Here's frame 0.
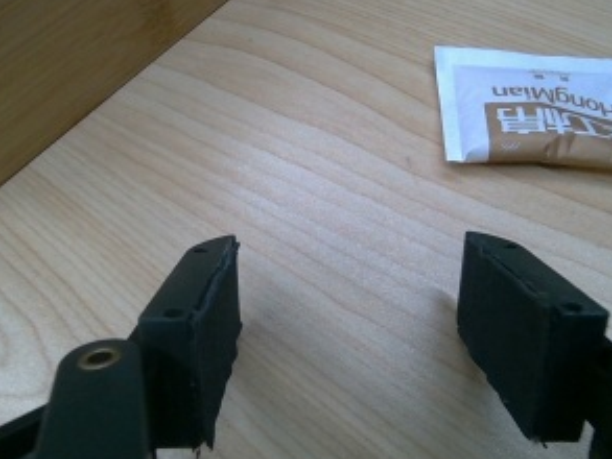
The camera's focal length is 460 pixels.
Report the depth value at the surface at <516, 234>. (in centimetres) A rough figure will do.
12 cm
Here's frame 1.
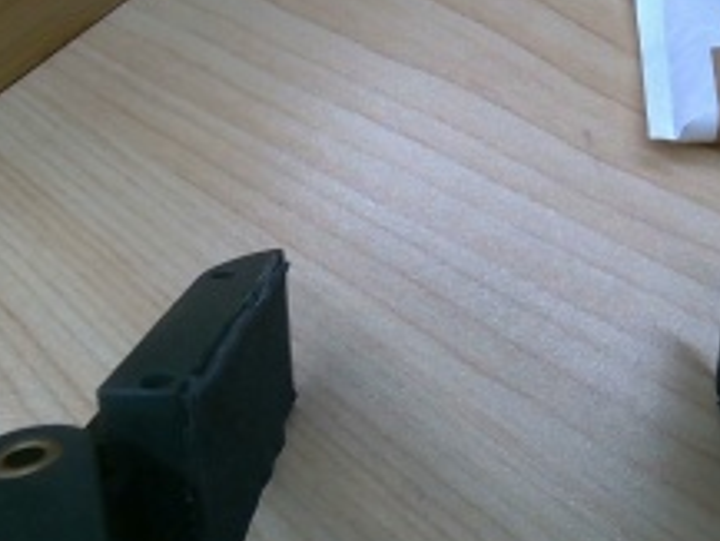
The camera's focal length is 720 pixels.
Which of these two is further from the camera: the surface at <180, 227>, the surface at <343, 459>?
The surface at <180, 227>
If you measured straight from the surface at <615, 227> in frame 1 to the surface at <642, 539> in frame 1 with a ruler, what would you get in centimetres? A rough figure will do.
5 cm
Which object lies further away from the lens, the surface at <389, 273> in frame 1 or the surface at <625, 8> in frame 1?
The surface at <625, 8> in frame 1
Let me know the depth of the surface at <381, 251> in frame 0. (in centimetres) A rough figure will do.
12 cm
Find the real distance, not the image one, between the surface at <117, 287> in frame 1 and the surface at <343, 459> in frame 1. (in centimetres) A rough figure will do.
5 cm
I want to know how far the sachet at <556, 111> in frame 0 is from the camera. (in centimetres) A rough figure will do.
13 cm
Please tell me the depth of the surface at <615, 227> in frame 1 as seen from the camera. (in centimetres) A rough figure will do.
12 cm
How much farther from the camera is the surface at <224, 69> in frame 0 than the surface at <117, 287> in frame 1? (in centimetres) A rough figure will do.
4 cm
